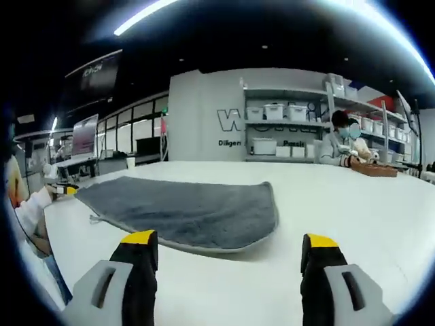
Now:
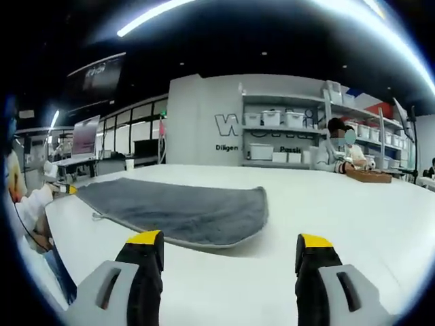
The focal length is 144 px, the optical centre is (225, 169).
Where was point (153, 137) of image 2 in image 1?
[155, 135]
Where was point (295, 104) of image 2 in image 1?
[297, 97]
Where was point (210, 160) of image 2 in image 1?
[213, 156]
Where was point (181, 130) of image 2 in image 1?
[182, 127]
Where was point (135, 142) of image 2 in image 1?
[137, 140]
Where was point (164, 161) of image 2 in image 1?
[166, 159]
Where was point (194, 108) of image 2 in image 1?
[195, 104]
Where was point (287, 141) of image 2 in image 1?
[291, 135]
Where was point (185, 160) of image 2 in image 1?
[187, 157]
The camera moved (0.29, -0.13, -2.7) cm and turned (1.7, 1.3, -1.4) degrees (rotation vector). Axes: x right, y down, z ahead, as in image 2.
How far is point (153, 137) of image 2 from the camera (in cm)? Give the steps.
In image 1: (155, 135)
Lens distortion: too large to triangulate
Depth by eye ≈ 383.1 cm
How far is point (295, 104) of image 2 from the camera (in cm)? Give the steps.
In image 1: (297, 97)
Lens distortion: too large to triangulate
Depth by eye ≈ 233.5 cm
